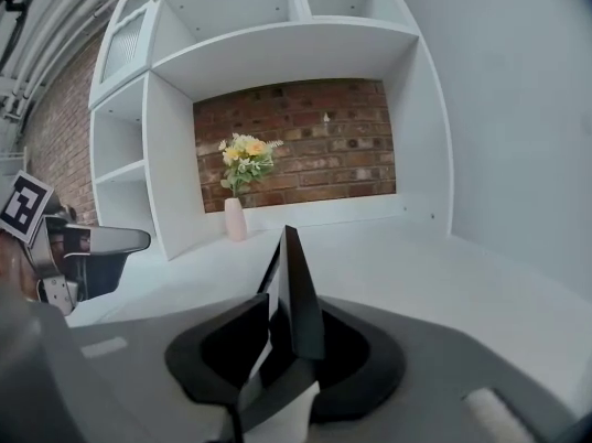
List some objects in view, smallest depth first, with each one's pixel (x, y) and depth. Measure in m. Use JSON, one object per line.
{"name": "yellow flower bouquet", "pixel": [247, 159], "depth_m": 0.385}
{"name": "pink vase", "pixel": [236, 227], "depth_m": 0.449}

